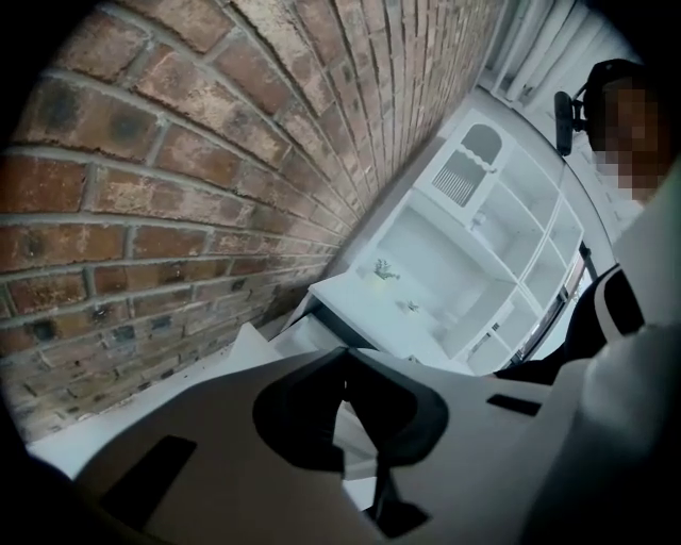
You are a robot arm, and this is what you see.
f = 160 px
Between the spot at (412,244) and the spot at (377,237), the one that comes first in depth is the spot at (377,237).
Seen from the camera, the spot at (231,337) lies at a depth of 48.8 centimeters.
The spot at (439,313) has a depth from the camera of 89.6 centimeters.
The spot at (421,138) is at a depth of 66.8 centimeters.
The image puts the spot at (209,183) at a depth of 15.6 centimeters.
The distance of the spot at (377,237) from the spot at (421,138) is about 62.9 centimeters.
